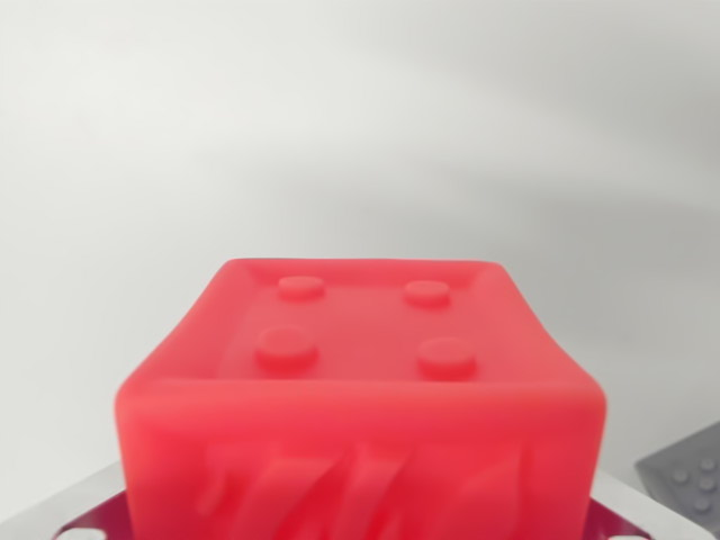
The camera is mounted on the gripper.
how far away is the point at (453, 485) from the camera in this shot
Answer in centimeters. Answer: 7.0 centimeters
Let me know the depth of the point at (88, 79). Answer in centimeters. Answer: 23.3 centimeters
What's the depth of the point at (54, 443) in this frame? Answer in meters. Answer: 0.281 meters
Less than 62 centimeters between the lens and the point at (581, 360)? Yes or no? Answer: yes
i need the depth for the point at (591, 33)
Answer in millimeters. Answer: 227 millimeters
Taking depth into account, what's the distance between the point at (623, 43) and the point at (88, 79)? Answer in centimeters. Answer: 21.5 centimeters
